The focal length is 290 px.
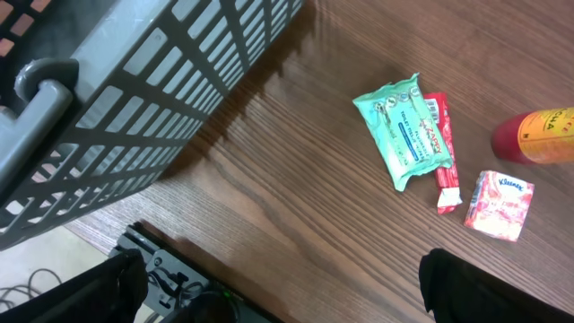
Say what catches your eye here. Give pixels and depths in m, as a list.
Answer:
- wipes pack [404,130]: 0.344 m

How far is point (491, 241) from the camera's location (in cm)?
36.9

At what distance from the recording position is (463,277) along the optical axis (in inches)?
3.06

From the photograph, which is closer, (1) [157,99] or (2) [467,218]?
(1) [157,99]

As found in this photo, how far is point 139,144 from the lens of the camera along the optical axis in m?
0.212

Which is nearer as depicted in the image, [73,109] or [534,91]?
[73,109]

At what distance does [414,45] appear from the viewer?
37.5 cm

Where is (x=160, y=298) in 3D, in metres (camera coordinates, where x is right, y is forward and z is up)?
(-0.156, 0.352, -0.166)

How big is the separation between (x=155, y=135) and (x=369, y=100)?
245 millimetres

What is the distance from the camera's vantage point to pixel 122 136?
0.181m

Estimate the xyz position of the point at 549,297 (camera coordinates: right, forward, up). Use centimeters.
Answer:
(33.2, 36.7, -17.2)

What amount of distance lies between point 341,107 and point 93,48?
11.57 inches

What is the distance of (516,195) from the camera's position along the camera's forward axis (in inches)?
13.42

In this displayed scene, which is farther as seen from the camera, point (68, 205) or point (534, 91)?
point (534, 91)

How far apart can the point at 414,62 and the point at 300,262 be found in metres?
0.298

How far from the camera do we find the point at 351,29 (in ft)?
1.237

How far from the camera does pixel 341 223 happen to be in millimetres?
373

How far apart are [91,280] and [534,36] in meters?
0.514
